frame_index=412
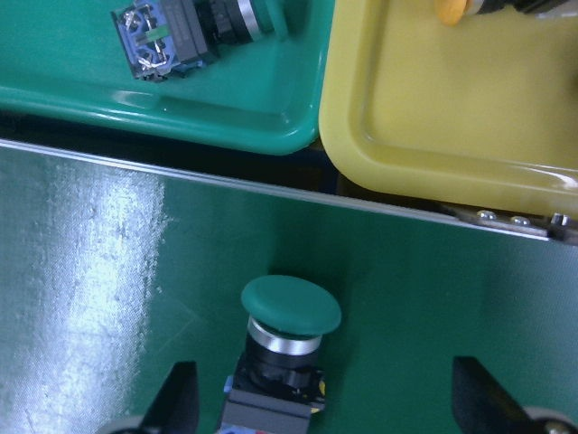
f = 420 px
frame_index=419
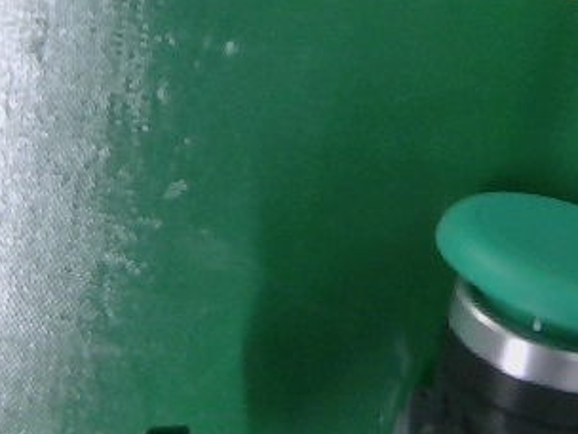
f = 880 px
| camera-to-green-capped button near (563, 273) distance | 13 cm |
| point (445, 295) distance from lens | 15 cm |
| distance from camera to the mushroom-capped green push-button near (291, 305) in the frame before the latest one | 16 cm |
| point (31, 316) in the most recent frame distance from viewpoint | 16 cm |
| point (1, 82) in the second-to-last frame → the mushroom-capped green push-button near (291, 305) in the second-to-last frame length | 19 cm |
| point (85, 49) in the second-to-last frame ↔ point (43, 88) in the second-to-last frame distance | 3 cm |
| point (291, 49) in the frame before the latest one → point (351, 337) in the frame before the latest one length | 15 cm |
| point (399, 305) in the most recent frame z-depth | 16 cm |
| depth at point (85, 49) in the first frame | 23 cm |
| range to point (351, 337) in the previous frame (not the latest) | 18 cm |
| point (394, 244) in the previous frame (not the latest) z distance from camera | 17 cm |
